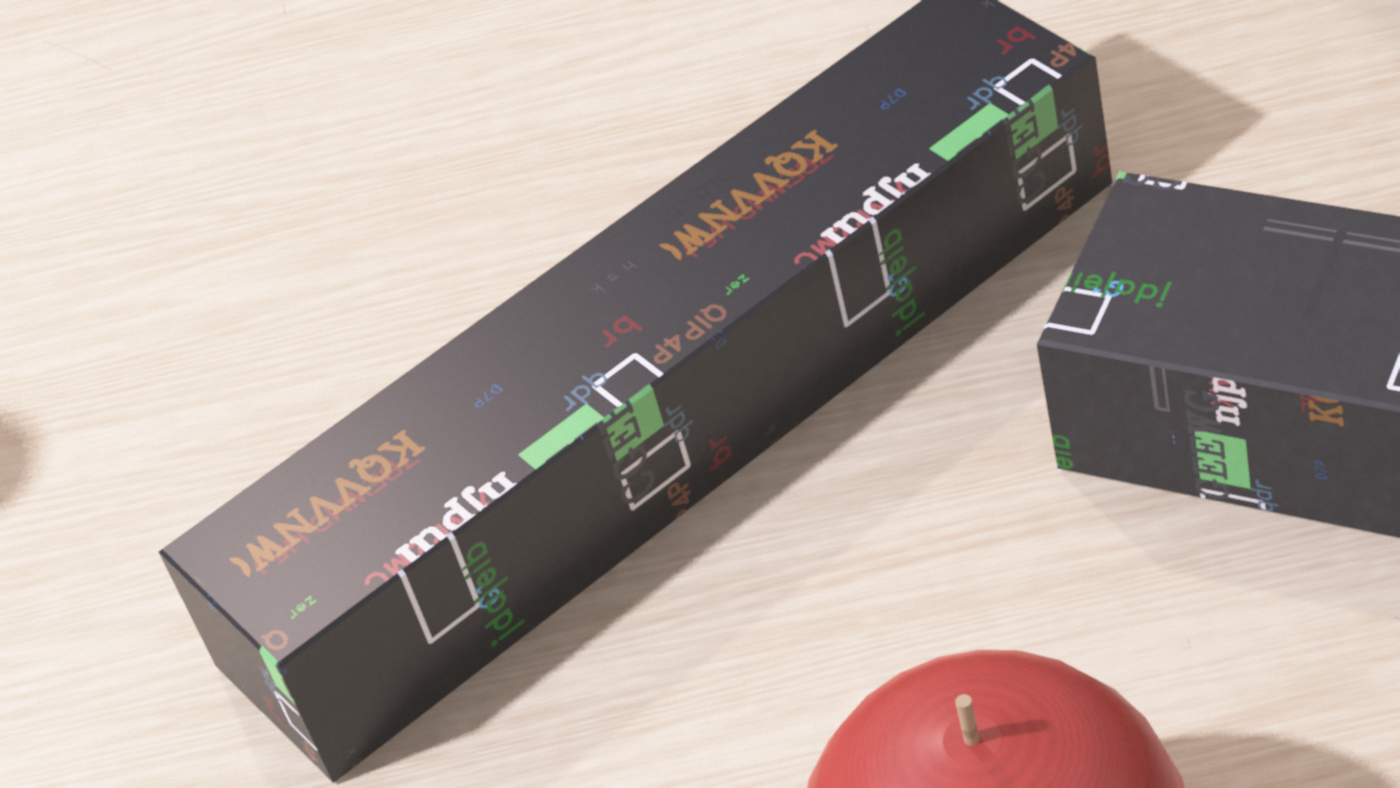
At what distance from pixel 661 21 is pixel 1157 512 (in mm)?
194

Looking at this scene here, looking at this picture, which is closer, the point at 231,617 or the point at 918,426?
the point at 231,617

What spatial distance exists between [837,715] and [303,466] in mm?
113

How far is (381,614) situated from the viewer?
57.2cm

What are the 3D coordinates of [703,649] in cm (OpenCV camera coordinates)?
(0.1, 4.9, 59.2)

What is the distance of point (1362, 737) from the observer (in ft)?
1.802

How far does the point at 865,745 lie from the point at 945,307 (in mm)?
159

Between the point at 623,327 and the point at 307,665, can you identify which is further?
the point at 623,327

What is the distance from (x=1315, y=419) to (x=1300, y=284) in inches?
1.11

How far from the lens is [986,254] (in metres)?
0.638

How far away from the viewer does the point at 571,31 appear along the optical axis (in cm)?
72.5

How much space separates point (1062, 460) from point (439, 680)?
0.419 ft

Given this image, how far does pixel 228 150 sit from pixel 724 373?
17.3 centimetres

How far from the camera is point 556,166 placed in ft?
2.277

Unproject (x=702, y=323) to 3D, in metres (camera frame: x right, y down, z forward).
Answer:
(0.000, -0.014, 0.598)

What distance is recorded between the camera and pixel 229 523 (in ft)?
1.925

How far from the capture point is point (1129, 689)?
1.858ft

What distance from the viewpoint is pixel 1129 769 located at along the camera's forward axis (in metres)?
0.492

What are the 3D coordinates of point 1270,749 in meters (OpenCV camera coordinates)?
(0.102, 0.063, 0.551)

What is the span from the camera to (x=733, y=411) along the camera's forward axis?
610 millimetres

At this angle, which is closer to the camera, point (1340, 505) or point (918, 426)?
point (1340, 505)
